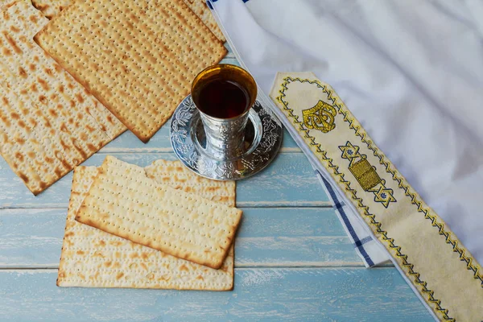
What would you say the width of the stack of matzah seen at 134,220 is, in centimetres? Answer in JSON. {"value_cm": 16.6}
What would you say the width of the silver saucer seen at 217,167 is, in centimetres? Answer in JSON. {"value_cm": 11.3}
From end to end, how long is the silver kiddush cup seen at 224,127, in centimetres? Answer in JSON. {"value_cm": 9.4}
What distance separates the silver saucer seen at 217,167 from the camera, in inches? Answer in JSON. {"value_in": 28.5}
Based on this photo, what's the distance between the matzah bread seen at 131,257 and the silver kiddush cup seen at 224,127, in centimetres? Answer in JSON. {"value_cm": 15.5}
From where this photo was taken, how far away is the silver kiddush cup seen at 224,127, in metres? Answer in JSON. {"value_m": 0.683}
